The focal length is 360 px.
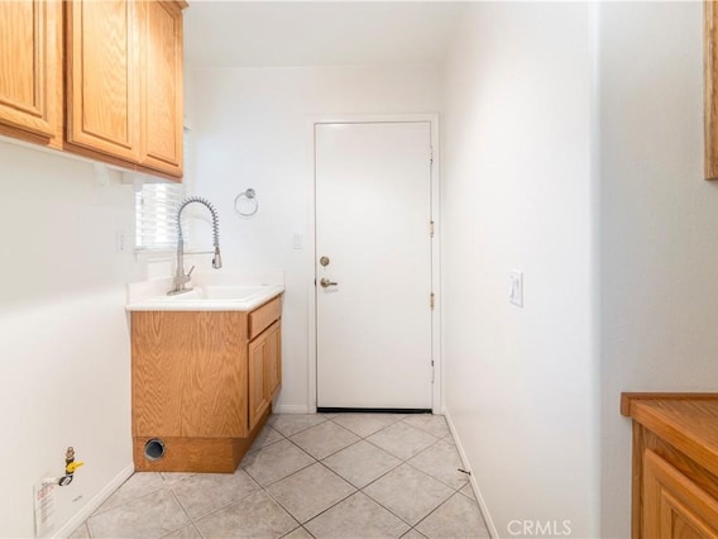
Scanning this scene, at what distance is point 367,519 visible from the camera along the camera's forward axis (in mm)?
1571

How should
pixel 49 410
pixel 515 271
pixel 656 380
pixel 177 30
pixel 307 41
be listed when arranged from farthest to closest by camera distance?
pixel 307 41 > pixel 177 30 > pixel 49 410 > pixel 515 271 > pixel 656 380

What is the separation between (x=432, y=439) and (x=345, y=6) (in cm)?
255

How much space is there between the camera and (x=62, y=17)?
1.17m

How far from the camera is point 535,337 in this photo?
1.04 m

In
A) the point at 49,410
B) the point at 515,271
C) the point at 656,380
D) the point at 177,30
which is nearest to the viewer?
the point at 656,380

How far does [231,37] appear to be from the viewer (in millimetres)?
2215

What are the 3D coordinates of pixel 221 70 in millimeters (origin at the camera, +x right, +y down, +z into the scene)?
(-987, -1438, 2589)

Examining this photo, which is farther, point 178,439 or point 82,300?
point 178,439

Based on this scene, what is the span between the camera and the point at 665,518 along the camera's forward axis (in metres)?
0.69

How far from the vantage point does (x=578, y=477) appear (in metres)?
0.82

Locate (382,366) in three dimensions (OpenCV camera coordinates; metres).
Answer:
(0.17, 0.71, 2.61)

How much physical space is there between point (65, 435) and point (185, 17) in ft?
7.24

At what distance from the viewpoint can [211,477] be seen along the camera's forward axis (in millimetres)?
1879

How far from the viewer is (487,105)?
1478 mm

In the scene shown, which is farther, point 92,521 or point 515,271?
point 92,521

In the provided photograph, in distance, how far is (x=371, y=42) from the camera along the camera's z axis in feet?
7.40

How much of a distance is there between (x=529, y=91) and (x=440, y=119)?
1.57 meters

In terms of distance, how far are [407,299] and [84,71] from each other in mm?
2074

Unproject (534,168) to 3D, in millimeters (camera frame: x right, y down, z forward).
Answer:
(514, -295, 1038)

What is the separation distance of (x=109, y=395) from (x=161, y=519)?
0.62 meters

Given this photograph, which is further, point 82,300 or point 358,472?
point 358,472

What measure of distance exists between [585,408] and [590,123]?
622 mm
